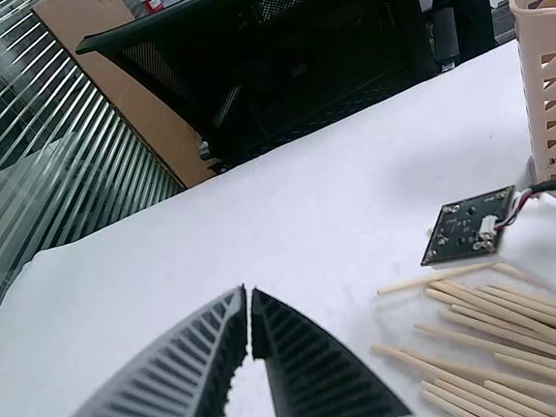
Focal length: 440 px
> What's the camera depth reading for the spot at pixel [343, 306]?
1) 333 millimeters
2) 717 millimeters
1
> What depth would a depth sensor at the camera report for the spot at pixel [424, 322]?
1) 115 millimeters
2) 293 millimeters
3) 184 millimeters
2
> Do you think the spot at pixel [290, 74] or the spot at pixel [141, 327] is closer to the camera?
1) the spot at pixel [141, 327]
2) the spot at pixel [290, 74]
1
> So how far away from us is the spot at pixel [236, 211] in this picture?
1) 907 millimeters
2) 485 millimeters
2
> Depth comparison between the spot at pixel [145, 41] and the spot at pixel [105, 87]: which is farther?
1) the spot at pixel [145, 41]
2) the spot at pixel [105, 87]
2
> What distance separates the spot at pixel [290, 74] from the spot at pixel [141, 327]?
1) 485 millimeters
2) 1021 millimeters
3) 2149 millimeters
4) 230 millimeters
1
